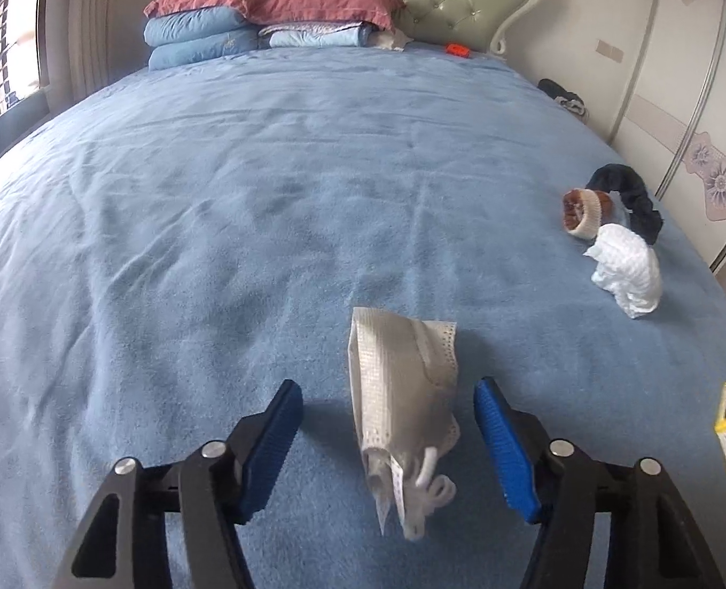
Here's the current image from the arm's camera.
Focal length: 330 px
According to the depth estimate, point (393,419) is 9.0 cm from the camera.
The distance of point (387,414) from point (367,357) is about 2.4 cm.
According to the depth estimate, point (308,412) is 12.4 cm from the camera.
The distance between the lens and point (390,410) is 9.2 cm.
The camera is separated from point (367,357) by 11.0 cm.
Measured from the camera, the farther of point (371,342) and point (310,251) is point (310,251).
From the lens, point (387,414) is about 9.1 cm away.
